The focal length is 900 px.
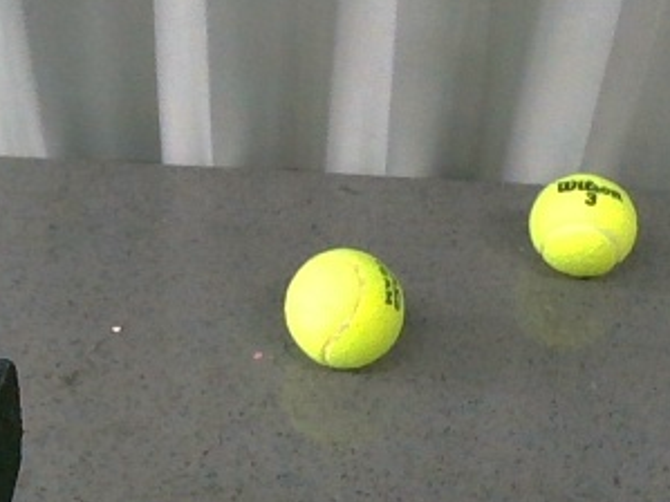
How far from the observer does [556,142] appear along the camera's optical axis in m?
0.706

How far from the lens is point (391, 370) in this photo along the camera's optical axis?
52.2cm

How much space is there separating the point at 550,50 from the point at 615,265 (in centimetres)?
17.1

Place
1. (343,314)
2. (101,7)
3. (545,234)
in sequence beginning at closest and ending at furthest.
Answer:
(343,314) → (545,234) → (101,7)

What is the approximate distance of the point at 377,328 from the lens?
0.489 meters

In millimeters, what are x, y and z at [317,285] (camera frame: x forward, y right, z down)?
(492, -10, 19)

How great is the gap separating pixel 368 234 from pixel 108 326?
0.667 feet

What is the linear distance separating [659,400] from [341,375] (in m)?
0.182

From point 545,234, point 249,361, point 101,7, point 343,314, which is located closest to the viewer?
point 343,314

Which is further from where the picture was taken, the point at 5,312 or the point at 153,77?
the point at 153,77

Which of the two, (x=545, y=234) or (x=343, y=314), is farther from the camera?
(x=545, y=234)

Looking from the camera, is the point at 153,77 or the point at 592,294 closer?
the point at 592,294

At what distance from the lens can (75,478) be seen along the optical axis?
435 mm

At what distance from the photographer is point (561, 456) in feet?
1.565

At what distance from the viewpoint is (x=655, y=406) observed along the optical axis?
1.691ft

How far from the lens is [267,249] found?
0.619 m

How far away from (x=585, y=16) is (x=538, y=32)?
1.41 inches

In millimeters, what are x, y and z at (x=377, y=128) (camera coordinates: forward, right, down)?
(694, 32, -95)

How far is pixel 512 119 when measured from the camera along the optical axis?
71.1 cm

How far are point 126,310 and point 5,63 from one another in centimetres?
23.5

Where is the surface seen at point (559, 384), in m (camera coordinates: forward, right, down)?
(0.525, 0.129, 0.077)

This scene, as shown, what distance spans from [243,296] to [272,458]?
5.45 inches

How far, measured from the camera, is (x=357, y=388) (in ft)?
1.662
